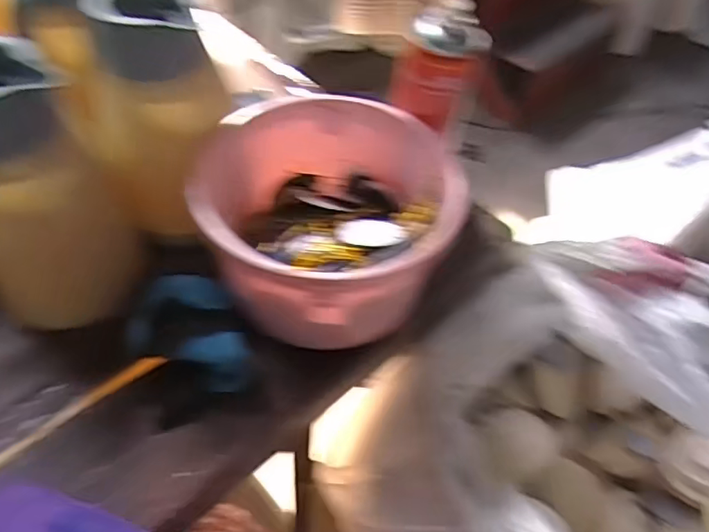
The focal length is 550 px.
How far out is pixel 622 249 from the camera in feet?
1.978

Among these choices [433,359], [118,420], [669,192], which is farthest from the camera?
[669,192]

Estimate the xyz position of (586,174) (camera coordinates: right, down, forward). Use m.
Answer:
(0.664, -0.262, 1.611)

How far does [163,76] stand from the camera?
1.526ft

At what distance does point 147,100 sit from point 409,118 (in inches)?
9.34

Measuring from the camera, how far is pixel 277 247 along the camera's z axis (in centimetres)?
51.3

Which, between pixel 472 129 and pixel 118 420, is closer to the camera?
pixel 118 420

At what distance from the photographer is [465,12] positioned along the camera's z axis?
1.574 feet

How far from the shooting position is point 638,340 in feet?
1.861

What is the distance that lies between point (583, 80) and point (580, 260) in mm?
1979

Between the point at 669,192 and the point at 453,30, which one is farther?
the point at 669,192

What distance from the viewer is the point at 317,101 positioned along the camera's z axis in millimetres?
532

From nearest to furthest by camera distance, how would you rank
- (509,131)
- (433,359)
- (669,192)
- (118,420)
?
(118,420)
(433,359)
(669,192)
(509,131)

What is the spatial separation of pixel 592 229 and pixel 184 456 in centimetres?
137.4

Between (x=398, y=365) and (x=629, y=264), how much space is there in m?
0.267

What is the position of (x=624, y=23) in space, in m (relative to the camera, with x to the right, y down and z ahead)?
(1.185, -1.067, 2.470)

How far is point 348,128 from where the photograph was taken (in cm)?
54.7

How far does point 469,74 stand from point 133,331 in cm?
191.3

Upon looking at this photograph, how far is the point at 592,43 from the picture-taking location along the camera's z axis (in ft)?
7.455

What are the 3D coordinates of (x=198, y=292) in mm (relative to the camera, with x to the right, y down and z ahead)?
(-147, 25, 508)

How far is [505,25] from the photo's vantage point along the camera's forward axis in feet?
7.139

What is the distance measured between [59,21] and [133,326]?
0.980 feet

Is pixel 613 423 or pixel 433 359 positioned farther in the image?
pixel 613 423
